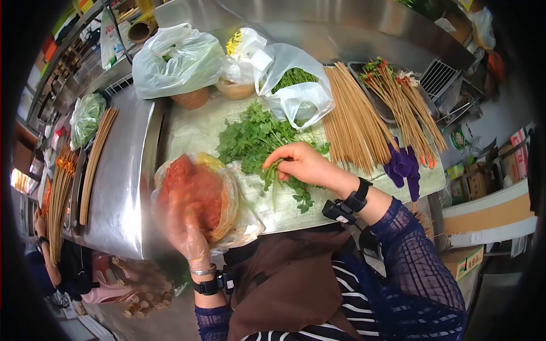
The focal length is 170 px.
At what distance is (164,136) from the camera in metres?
0.470

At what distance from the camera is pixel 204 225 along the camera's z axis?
0.338 metres

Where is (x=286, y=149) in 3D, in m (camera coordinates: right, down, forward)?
(0.017, -0.041, 0.308)

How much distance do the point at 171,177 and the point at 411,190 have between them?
25.63 inches

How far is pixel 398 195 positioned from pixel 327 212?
271 mm

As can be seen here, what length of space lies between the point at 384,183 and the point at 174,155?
0.613 m

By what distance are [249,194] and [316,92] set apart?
30.0 cm

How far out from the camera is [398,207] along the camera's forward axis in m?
0.257

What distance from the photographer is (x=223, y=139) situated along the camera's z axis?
0.420m

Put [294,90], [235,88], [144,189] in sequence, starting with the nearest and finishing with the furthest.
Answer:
[144,189]
[294,90]
[235,88]

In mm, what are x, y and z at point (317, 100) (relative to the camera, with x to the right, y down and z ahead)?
(99, -174, 389)

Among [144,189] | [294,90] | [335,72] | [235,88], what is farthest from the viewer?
[335,72]

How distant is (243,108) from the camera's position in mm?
496

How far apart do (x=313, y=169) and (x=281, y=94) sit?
0.786ft

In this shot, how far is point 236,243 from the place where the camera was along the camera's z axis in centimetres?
34.1

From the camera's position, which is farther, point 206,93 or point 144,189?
point 206,93

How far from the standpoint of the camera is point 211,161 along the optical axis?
0.367 metres

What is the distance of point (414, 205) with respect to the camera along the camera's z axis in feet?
1.281

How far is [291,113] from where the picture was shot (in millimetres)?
429

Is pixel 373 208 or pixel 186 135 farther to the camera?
pixel 186 135

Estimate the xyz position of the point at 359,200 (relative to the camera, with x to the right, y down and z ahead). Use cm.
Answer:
(14.4, 4.8, 27.5)

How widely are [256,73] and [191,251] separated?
17.00 inches

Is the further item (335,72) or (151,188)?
(335,72)
